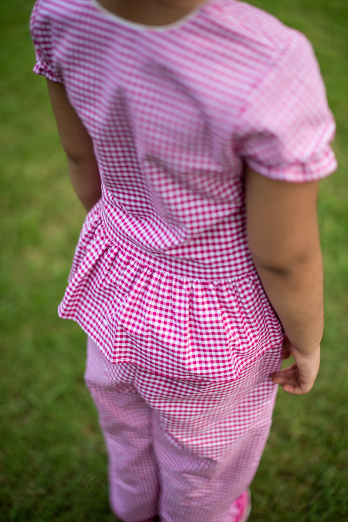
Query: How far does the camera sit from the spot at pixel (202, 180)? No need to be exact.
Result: 658 mm
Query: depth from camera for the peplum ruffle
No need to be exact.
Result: 774 mm
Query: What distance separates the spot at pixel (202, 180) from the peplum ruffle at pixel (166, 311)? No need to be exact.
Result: 179 mm
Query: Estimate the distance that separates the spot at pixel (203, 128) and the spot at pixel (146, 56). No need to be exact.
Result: 82 mm
